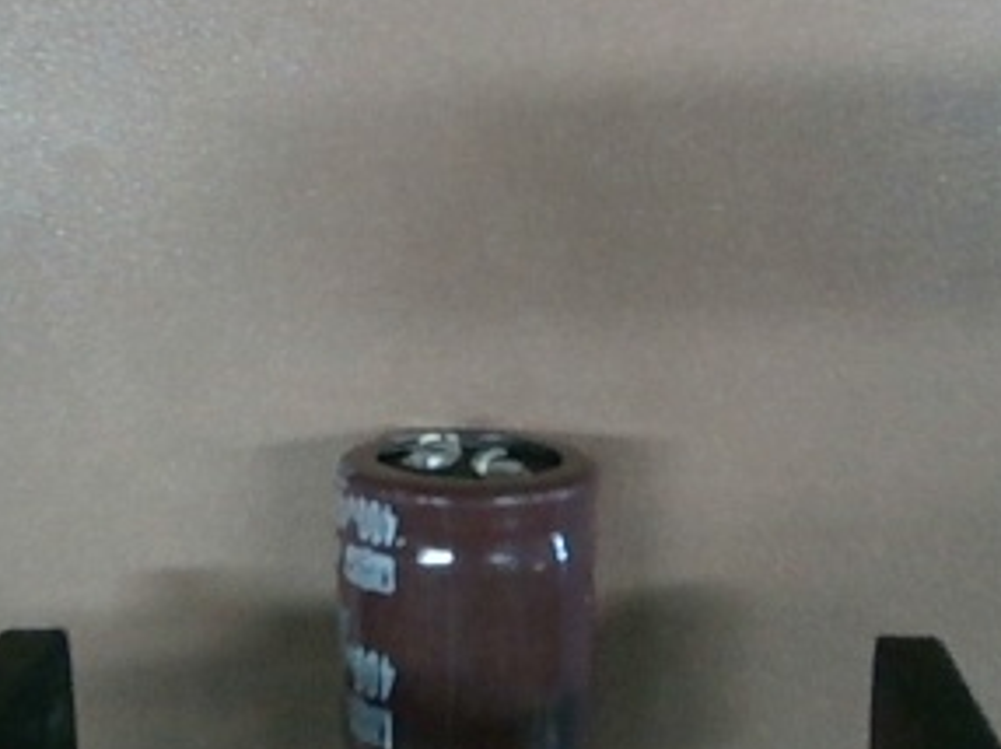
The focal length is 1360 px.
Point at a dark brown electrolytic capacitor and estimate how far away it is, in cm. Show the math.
Location: (463, 740)
Opposite edges: (348, 723), (586, 727)
Size in the image = sqrt((586 - 348)**2 + (727 - 723)**2) = 238 px
True size ~ 2.6 cm
Distance from the camera = focal length * true size / size in the image = 1360 * 2.6 / 238 = 14.9 cm
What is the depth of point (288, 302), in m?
0.167
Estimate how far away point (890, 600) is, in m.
0.173
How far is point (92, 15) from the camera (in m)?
0.164
